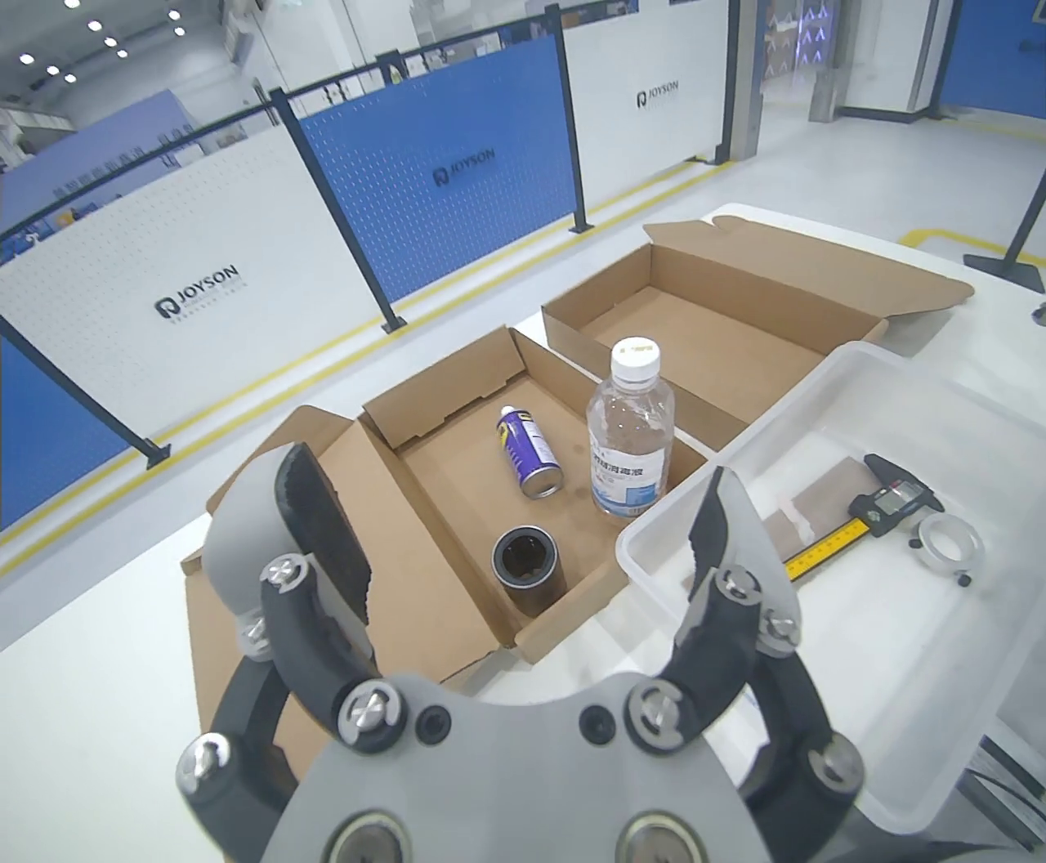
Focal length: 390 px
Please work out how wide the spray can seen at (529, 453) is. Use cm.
roughly 4.1cm
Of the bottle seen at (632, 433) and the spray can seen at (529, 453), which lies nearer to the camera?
the bottle
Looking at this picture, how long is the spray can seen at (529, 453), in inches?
roughly 4.1in
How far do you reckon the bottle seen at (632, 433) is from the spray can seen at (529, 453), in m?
roughly 0.130m
